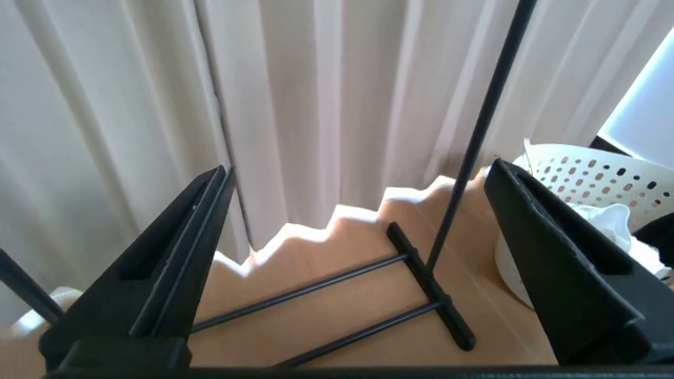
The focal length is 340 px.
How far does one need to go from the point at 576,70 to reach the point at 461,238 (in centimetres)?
63.2

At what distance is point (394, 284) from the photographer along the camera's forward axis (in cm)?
97.5

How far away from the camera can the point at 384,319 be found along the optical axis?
902 mm

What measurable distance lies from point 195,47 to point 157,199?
0.379m

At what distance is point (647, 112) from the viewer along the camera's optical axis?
121.1 cm

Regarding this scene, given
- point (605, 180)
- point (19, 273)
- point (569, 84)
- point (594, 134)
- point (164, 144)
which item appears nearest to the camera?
point (19, 273)

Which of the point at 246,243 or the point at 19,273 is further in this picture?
the point at 246,243

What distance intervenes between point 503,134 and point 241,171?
2.870ft

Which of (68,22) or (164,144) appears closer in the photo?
(68,22)

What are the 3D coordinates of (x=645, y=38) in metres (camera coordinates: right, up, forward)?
(0.973, 0.483, 1.081)

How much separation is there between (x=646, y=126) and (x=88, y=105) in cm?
166.5

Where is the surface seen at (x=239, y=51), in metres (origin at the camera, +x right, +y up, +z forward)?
(-0.180, 0.262, 0.640)

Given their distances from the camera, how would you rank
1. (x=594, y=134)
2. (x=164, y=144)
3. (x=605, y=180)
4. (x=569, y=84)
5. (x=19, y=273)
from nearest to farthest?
1. (x=19, y=273)
2. (x=164, y=144)
3. (x=605, y=180)
4. (x=569, y=84)
5. (x=594, y=134)

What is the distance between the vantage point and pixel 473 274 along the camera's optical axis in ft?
3.302

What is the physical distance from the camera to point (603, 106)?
1.259 meters

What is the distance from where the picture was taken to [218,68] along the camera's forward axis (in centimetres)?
61.2

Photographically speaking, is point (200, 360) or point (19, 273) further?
point (200, 360)

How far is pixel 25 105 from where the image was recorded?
1.914 feet

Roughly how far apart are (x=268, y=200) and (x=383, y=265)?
385mm

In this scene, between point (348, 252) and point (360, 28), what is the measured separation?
24.45 inches

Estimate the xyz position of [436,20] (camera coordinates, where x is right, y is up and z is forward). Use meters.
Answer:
(0.235, 0.400, 0.802)

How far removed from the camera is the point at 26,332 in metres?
0.863

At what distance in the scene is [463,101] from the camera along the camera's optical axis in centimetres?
98.0
